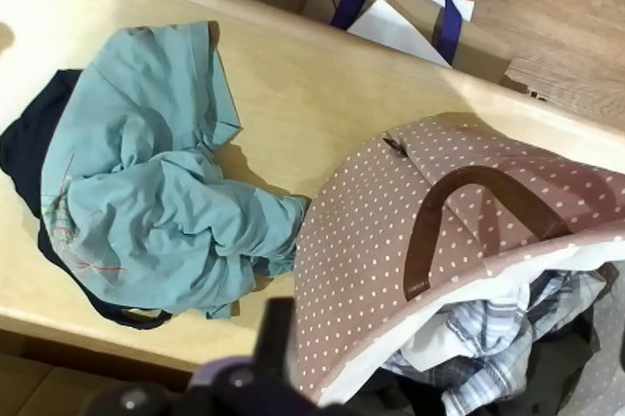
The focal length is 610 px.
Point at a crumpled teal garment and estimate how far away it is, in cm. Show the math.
Position in the image: (149, 203)
Opposite edges: (94, 58), (228, 316)
Apparent size = √((228 - 94)² + (316 - 58)²) = 291 px
Real size ≈ 35.8 cm
Distance from the camera = focal length · real size / apparent size = 610 · 35.8 / 291 = 75.0 cm
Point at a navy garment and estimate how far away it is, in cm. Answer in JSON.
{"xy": [25, 141], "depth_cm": 72.8}
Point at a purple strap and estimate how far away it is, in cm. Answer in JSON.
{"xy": [450, 26], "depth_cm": 94.4}
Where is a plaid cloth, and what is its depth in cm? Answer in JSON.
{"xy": [503, 368], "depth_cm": 58.6}
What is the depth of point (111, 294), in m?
0.73
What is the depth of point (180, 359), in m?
0.88
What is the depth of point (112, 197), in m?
0.68
